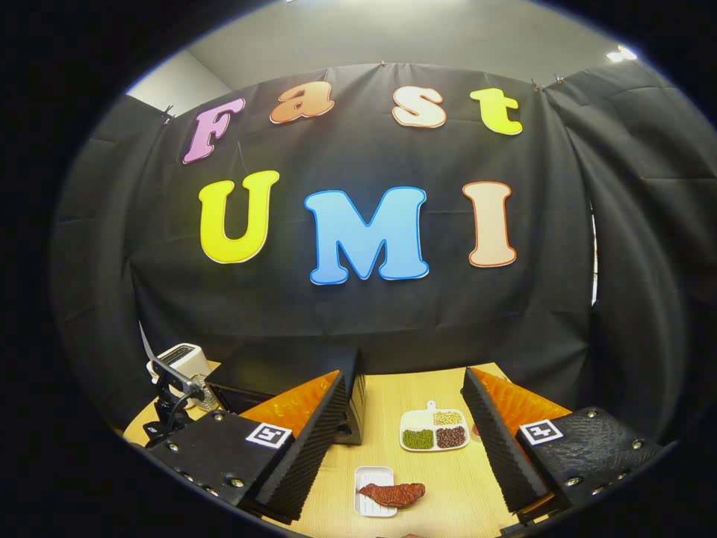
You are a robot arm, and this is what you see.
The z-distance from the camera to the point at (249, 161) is 67 cm.
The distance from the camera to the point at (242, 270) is 71 cm.
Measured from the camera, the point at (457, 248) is 65 cm away.
